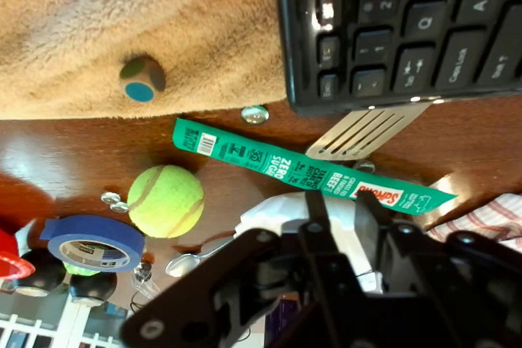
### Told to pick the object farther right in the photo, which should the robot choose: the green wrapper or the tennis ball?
the green wrapper

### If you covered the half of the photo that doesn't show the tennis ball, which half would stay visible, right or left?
left

